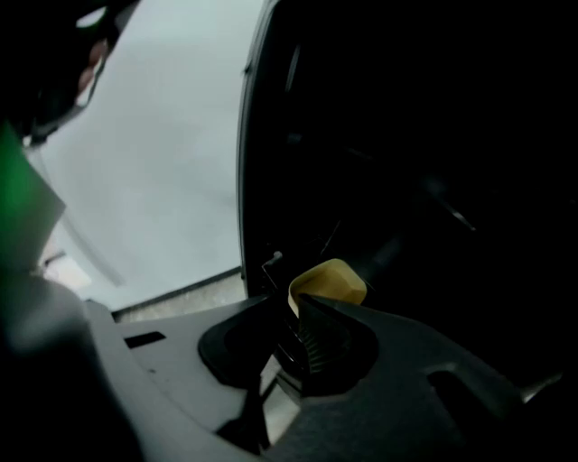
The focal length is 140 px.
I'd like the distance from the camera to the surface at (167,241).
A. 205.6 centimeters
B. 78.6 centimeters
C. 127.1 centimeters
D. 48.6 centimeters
D. 48.6 centimeters
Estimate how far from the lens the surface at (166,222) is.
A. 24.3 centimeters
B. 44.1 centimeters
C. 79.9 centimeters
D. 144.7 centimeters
B. 44.1 centimeters
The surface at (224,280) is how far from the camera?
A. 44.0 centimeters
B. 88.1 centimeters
B. 88.1 centimeters
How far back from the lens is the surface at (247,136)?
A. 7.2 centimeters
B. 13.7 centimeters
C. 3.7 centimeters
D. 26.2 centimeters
B. 13.7 centimeters
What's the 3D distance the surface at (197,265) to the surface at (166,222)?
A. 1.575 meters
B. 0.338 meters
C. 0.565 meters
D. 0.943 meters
B. 0.338 meters
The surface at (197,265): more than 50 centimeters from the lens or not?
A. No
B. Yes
B. Yes
